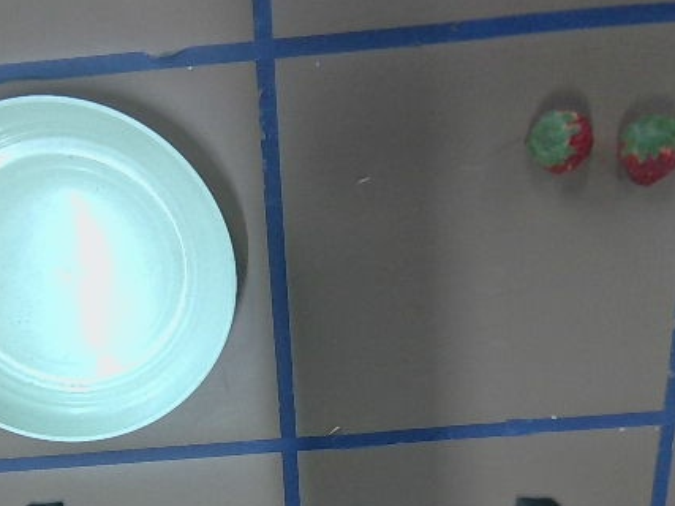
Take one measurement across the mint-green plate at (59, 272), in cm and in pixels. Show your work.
Physical size ≈ 19.6 cm
Edge pixels: (57, 97), (57, 438)
Apparent size = 438 - 97 = 341 px
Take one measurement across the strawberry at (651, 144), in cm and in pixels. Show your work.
Physical size ≈ 3.3 cm
Edge pixels: (637, 119), (668, 174)
Apparent size = √((668 - 637)² + (174 - 119)²) = 63 px
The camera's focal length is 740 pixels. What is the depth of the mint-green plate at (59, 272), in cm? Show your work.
Distance from the camera = focal length × physical size / apparent size = 740 × 19.6 / 341 = 42.5 cm
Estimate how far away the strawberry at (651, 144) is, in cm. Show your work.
Distance from the camera = focal length × physical size / apparent size = 740 × 3.3 / 63 = 38.8 cm
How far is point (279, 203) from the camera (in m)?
0.42
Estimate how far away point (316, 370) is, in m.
0.45
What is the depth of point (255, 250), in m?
0.43
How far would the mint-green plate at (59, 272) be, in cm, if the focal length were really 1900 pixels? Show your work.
Distance from the camera = focal length × physical size / apparent size = 1900 × 19.6 / 341 = 109.2 cm
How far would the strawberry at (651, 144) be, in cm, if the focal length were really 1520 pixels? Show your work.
Distance from the camera = focal length × physical size / apparent size = 1520 × 3.3 / 63 = 79.6 cm
